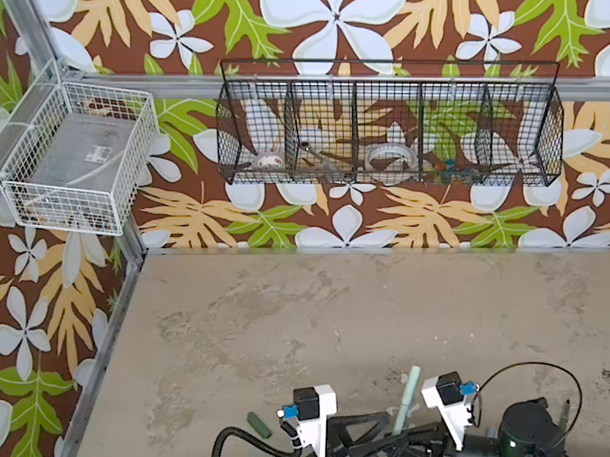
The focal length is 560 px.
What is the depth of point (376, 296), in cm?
115.1
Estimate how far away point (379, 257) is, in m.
1.221
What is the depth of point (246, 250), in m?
1.264
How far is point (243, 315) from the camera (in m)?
1.121
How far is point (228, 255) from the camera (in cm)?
125.6
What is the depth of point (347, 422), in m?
0.730
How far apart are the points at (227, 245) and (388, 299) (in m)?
0.398
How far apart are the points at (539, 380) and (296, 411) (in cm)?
54.2
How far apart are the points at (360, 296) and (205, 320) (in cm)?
31.3
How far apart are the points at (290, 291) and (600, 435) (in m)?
0.650
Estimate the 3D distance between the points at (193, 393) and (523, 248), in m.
0.769
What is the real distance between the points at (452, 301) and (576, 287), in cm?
26.6
